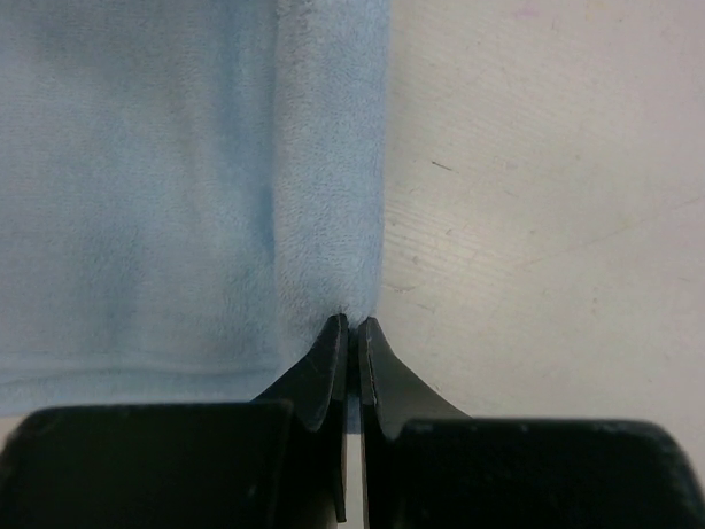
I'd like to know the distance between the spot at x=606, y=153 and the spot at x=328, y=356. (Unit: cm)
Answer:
18.3 centimetres.
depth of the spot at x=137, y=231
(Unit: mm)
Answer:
180 millimetres.
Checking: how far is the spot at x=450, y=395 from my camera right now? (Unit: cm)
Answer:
20.2 centimetres.
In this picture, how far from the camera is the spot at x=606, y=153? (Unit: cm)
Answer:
21.4 centimetres.
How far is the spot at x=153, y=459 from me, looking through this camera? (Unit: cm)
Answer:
3.2 centimetres.
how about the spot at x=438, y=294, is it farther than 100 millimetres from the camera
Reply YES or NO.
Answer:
YES.
